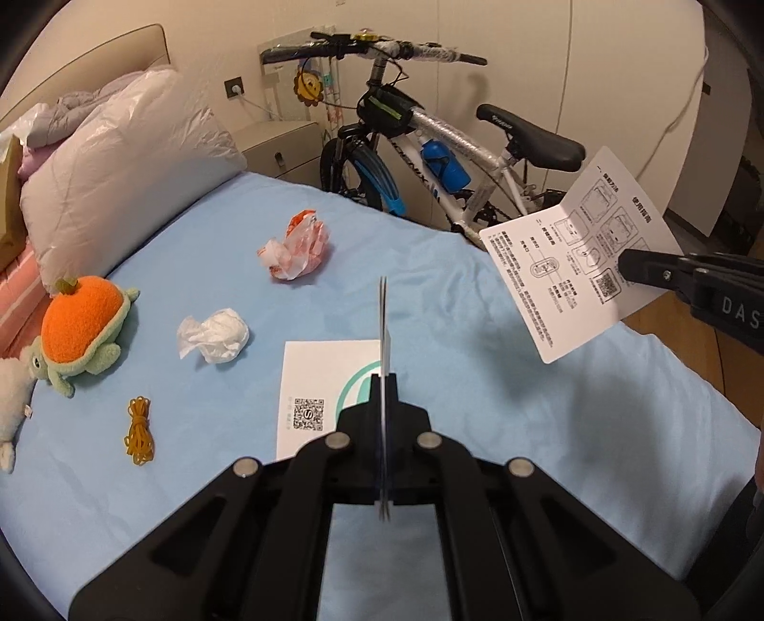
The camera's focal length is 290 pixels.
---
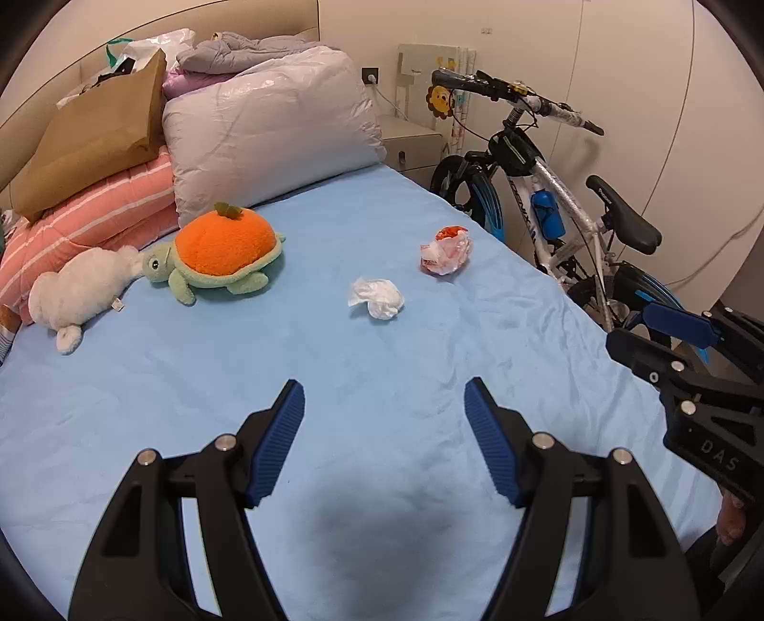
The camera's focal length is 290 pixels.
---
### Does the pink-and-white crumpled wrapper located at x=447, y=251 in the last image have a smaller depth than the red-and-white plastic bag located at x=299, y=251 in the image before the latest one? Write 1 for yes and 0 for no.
0

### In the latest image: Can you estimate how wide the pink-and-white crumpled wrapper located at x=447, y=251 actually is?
2.3 inches

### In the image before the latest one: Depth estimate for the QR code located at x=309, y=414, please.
6.0 inches

